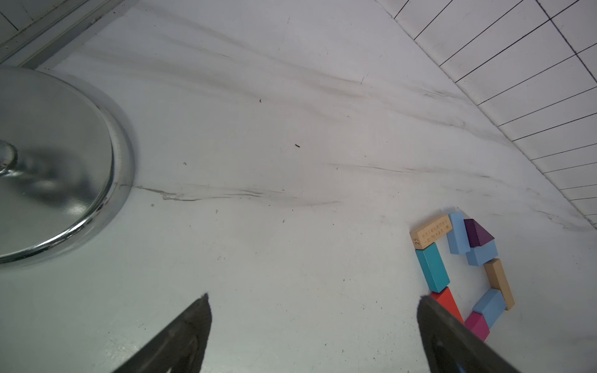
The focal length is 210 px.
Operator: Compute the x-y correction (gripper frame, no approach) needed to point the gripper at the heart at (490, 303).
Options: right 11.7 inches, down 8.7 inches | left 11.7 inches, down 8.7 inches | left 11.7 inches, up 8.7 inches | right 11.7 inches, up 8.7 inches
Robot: right 11.7 inches, down 8.7 inches
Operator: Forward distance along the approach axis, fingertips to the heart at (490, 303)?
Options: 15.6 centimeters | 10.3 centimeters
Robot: 15.6 centimeters
